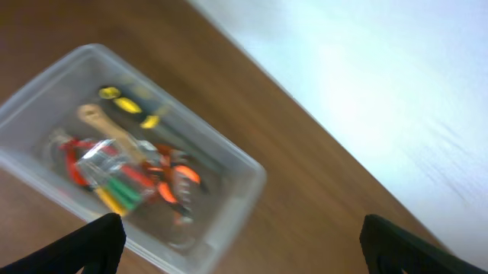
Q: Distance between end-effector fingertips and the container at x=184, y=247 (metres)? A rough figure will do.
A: ~0.35 m
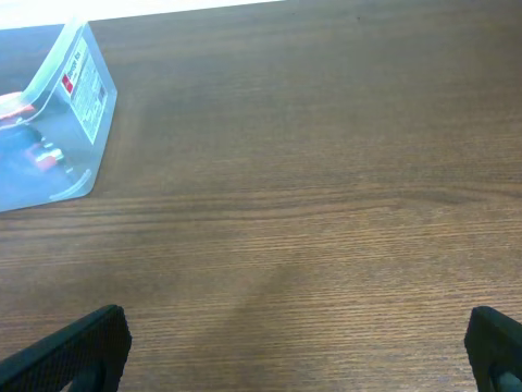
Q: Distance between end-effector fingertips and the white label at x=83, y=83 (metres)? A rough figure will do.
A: ~0.30 m
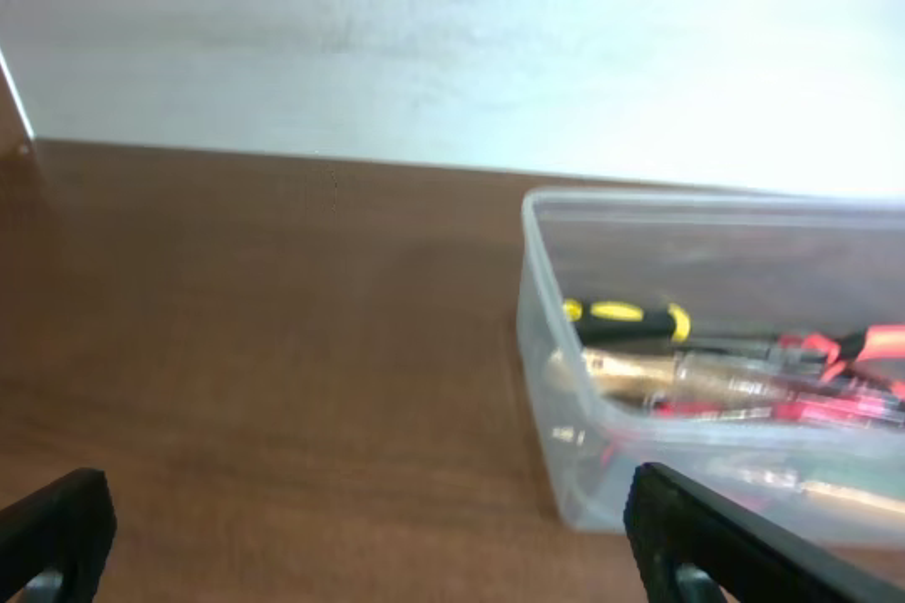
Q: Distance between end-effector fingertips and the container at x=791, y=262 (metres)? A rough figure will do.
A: ~0.41 m
